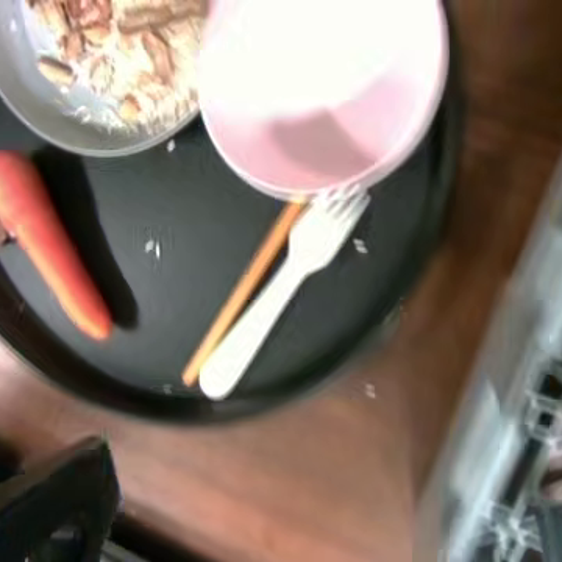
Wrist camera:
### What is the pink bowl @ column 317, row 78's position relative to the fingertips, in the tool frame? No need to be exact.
left 15 millimeters / up 58 millimeters / forward 197 millimeters

